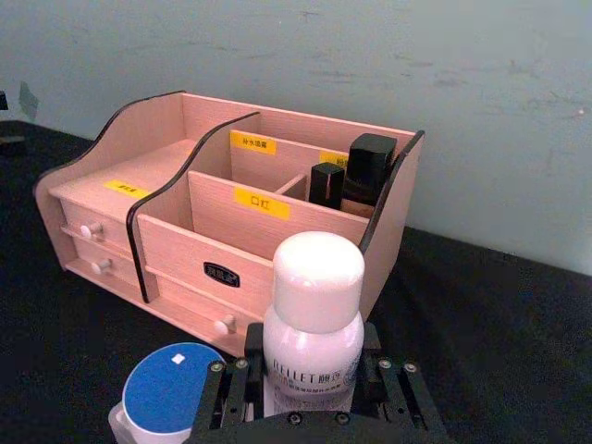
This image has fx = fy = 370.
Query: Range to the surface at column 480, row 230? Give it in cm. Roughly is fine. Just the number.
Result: 42
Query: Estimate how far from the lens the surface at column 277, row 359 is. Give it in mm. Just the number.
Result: 134
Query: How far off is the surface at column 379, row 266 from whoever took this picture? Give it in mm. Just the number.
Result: 294
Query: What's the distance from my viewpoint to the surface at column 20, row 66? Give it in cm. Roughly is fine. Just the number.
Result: 68
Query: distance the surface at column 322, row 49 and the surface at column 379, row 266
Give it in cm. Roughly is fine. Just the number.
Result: 26
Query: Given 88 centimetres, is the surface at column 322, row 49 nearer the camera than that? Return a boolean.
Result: True
